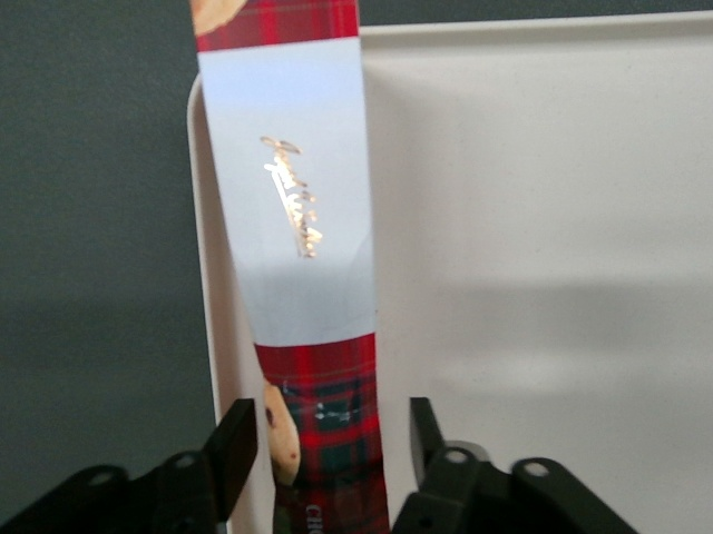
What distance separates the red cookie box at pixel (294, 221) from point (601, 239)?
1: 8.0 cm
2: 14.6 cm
2: 14.6 cm

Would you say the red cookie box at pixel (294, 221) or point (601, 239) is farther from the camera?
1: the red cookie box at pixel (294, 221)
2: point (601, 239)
2: point (601, 239)

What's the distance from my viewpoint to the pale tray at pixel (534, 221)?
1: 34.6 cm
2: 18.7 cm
2: 18.7 cm

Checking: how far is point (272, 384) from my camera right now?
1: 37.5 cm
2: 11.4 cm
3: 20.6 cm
2: 11.4 cm

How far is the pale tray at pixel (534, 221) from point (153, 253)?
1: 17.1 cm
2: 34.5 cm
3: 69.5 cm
1: 17.1 cm

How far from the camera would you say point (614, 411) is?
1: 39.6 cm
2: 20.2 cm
2: 20.2 cm

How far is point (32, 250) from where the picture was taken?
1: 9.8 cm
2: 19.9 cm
2: 19.9 cm

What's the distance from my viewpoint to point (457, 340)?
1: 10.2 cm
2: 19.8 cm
2: 19.8 cm

